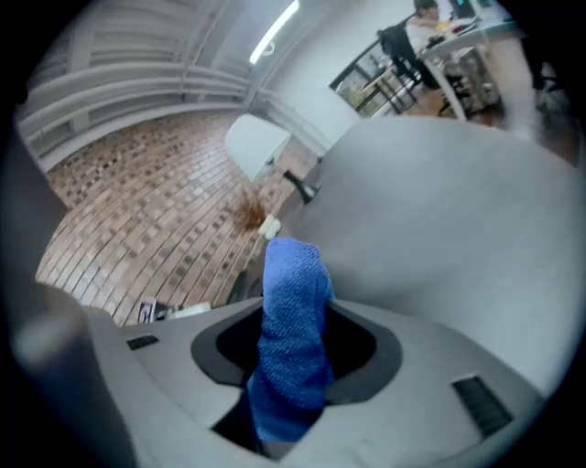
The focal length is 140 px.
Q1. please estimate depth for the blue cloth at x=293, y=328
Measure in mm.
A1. 78

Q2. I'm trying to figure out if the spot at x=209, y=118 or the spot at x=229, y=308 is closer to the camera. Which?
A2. spot at x=229, y=308

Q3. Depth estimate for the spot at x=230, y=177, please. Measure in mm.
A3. 1049

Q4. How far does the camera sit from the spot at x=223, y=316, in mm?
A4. 67

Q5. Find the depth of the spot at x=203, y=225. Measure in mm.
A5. 731

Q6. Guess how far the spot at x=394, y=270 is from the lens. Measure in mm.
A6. 119

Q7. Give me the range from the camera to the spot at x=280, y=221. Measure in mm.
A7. 737

